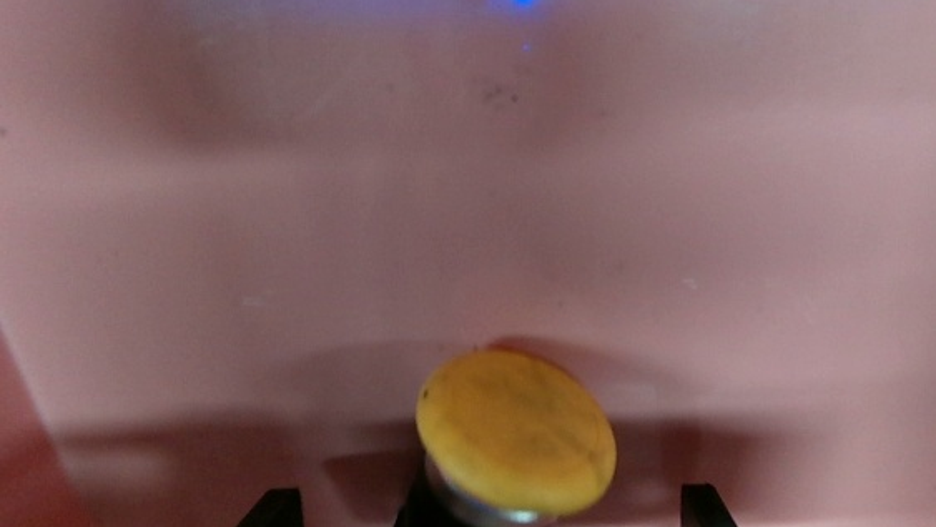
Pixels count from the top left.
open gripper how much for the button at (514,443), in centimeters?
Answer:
roughly 3.9 cm
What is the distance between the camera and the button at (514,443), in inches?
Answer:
roughly 4.5 in
